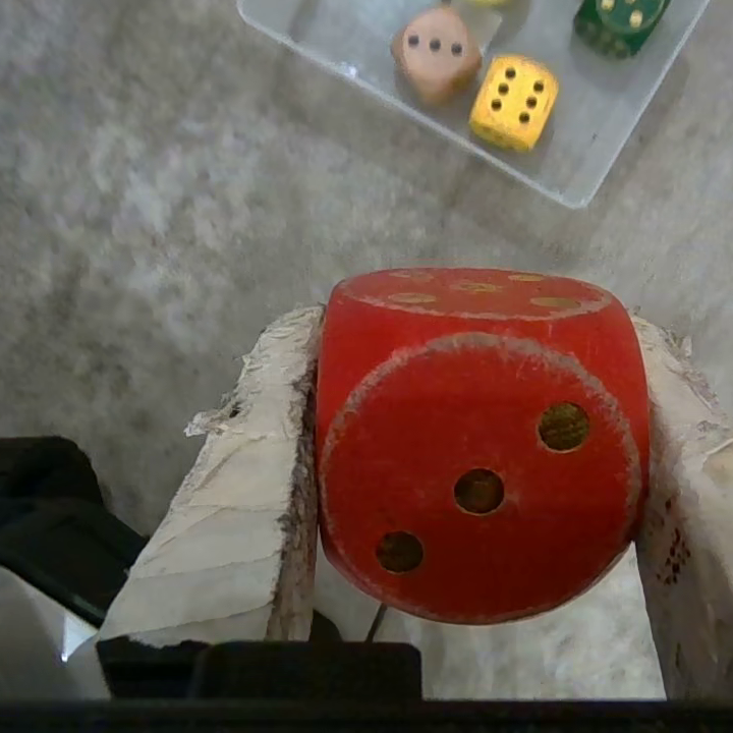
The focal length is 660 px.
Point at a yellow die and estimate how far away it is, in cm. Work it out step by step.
Pixel: (520, 88)
Opposite edges: (481, 88), (548, 116)
Size in the image = √((548 - 481)² + (116 - 88)²) = 73 px
Actual size ≈ 5.0 cm
Depth = focal length × actual size / size in the image = 660 × 5.0 / 73 = 45.2 cm
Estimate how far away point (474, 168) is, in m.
0.507
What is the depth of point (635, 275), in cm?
51.4
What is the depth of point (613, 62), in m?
0.485
